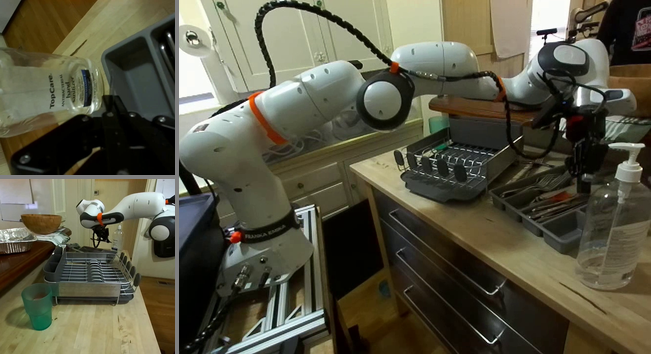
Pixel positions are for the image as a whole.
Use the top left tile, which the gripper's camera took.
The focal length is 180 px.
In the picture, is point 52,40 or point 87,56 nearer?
point 87,56

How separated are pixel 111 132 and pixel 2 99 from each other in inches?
4.72

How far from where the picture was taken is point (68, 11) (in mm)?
1522

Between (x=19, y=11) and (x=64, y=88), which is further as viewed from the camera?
(x=19, y=11)

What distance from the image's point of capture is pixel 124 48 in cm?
24.2

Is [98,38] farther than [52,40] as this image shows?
No

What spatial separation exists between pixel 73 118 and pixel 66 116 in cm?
12.5

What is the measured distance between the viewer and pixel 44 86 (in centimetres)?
19.9

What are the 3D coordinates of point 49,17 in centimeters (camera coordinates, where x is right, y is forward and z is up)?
(-36.4, 166.3, 65.8)

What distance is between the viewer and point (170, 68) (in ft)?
0.714

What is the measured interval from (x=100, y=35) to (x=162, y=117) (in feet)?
0.696

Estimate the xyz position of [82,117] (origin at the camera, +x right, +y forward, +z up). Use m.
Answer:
(-0.003, 0.120, -0.020)

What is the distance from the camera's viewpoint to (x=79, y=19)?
4.765 feet

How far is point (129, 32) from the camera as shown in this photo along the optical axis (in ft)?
0.901

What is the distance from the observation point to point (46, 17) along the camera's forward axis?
1.691 meters

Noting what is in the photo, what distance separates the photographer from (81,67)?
0.265 m

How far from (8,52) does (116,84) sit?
14.4 cm
